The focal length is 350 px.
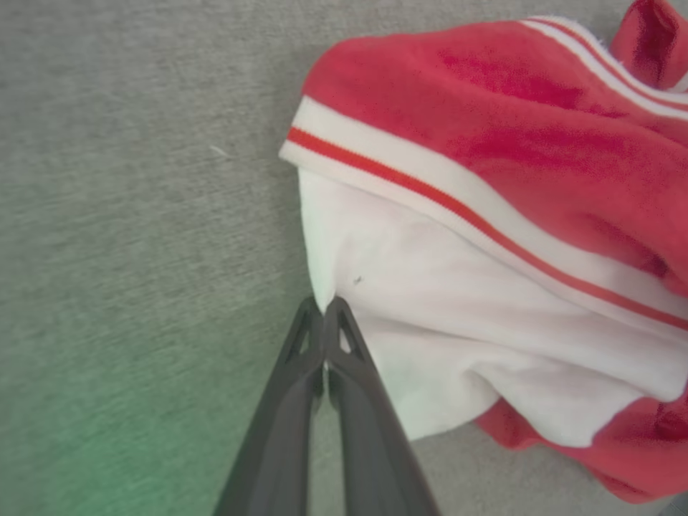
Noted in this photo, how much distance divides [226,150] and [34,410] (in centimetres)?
8.1

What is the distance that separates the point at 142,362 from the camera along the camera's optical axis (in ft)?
0.29

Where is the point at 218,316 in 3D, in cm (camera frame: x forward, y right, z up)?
(9.5, -3.4, -1.6)

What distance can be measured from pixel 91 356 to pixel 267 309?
45mm

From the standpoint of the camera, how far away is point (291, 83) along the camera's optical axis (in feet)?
0.34

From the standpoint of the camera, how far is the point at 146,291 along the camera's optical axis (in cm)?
8.9

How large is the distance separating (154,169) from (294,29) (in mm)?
61

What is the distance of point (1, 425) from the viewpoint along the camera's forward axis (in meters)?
0.08

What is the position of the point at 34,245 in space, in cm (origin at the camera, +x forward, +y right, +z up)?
(8.0, -7.5, 0.3)

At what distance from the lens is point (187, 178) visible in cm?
9.3

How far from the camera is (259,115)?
0.326ft

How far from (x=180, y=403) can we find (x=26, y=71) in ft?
0.31

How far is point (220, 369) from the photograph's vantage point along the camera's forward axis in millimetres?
96

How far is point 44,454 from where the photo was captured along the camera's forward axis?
0.266 feet

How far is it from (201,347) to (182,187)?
0.04 m

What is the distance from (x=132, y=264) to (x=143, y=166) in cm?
2.6

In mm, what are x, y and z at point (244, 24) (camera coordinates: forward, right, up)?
(99, -29, 69)

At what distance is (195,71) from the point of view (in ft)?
0.31
